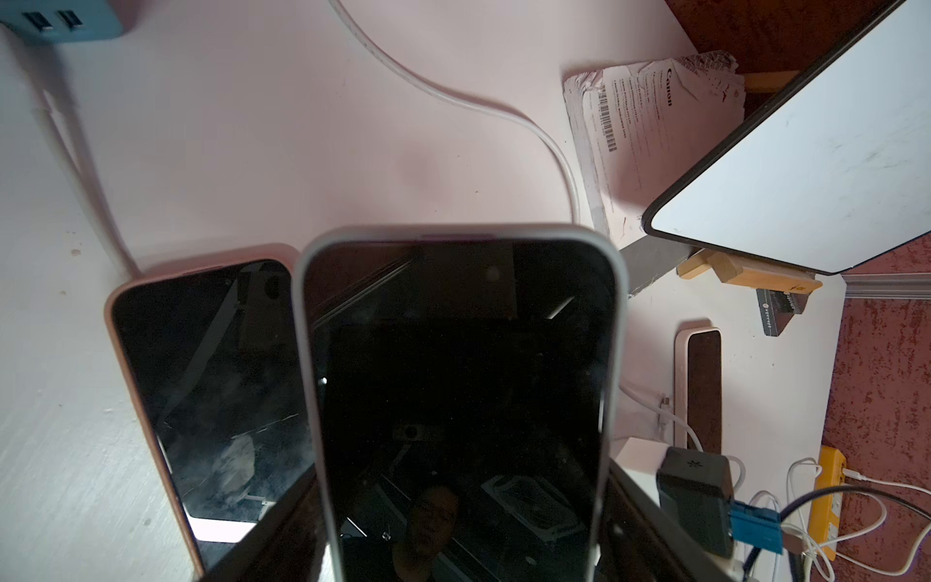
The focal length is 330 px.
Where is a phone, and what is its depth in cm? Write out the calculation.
Position in the image: (696, 342)
Opposite edges: (697, 328), (698, 437)
Span in pixels = √((698 − 697)² + (437 − 328)²) = 109 px
True span ≈ 11.1 cm
Depth = focal length × true span / span in pixels = 330 × 11.1 / 109 = 33.6 cm
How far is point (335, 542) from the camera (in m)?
0.08
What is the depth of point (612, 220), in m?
0.28
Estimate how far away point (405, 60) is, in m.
0.21
